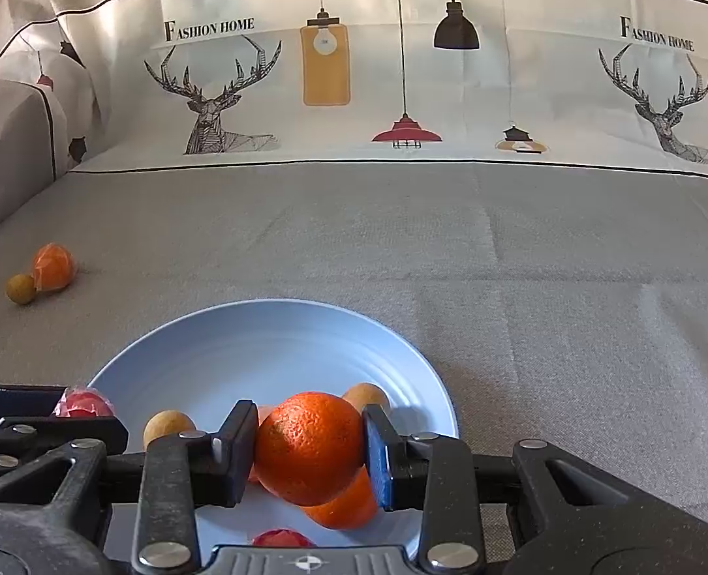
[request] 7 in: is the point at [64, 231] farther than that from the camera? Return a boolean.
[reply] True
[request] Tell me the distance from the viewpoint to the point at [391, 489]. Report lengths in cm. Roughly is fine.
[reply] 10 cm.
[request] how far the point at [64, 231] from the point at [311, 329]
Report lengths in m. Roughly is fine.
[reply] 0.32 m.
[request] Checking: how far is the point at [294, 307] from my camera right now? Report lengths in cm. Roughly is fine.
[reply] 29 cm.
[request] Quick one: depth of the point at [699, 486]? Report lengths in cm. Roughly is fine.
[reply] 20 cm.
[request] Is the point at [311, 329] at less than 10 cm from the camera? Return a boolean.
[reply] False
